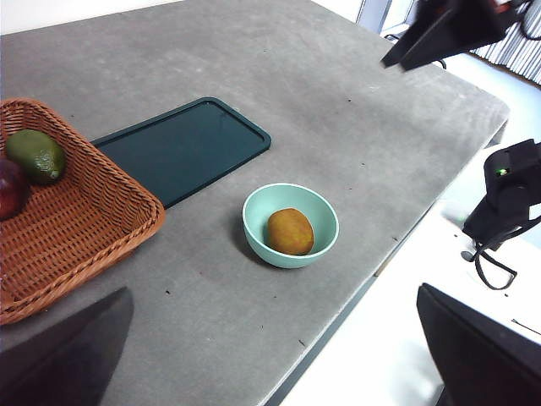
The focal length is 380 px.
* **viewer distance to the green fruit at pixel <36, 156> (centimeters):** 45.0
* **L/R of the wicker basket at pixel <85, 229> w.r.t. gripper:** left
* **fingertip-to-golden oval fruit distance (centimeters):** 34.1
* **depth reading for the wicker basket (centimeters):** 45.4
* **the dark red fruit at pixel <10, 189> L/R of the fingertips:** left
* **fingertip approach offset of the dark red fruit at pixel <10, 189> (centimeters):** 29.1
* **L/R of the green fruit at pixel <36, 156> w.r.t. gripper:** left
